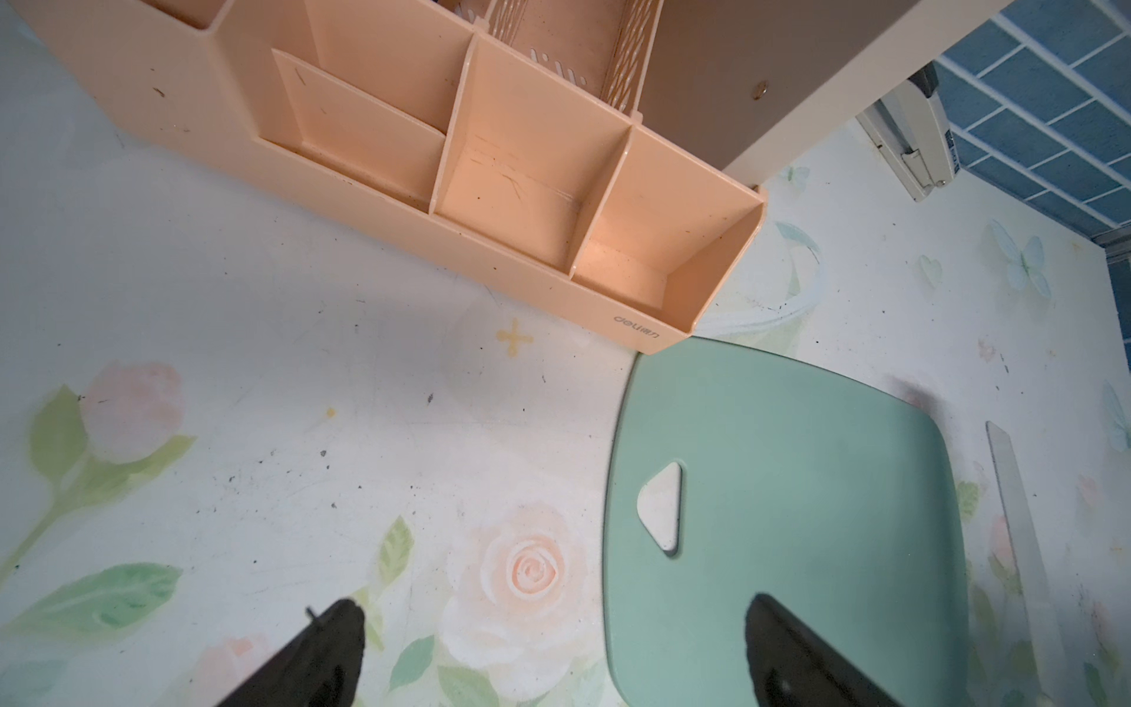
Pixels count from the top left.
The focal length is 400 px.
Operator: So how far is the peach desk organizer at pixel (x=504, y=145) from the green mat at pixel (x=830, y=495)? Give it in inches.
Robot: 13.5 inches
